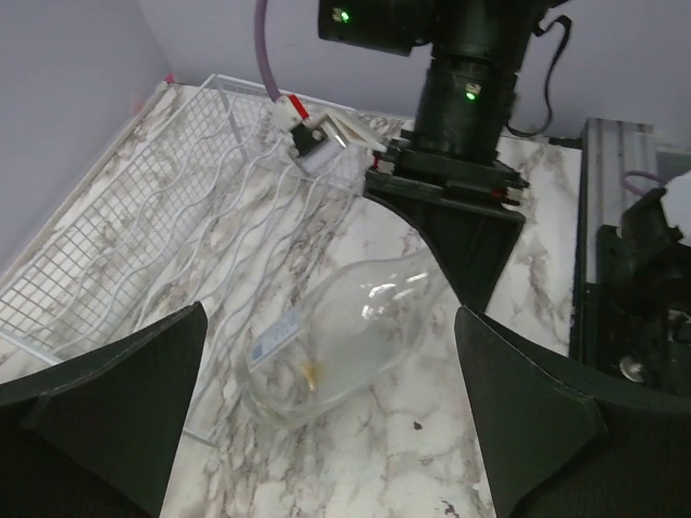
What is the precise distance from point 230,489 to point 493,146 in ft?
1.283

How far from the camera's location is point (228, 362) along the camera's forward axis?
484mm

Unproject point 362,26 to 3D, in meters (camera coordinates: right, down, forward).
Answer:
(0.010, -0.133, 0.243)

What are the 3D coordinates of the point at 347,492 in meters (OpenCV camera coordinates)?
(0.002, 0.226, 0.405)

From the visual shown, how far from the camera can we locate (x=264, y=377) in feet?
1.429

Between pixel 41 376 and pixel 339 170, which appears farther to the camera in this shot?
pixel 339 170

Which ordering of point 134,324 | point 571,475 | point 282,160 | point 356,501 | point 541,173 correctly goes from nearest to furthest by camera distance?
point 571,475, point 356,501, point 134,324, point 541,173, point 282,160

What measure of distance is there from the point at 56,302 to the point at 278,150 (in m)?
0.369

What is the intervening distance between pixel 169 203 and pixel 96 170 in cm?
16.0

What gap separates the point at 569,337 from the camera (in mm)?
473

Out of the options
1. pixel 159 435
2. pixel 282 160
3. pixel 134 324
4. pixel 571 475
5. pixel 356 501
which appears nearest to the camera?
pixel 571 475

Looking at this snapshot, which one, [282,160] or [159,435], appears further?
[282,160]

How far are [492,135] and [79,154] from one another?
656 mm

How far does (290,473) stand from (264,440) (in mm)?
42

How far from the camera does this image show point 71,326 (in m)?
0.524

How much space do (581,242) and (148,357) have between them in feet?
1.832

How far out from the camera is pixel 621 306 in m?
0.468

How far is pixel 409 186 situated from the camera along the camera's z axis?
10.12 inches

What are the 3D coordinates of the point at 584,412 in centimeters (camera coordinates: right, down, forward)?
(4.0, 2.6, 7.0)

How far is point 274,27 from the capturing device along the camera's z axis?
2.207 feet

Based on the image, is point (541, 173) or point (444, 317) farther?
point (541, 173)

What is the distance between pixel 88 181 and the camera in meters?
0.664

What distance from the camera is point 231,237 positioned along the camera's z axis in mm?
579
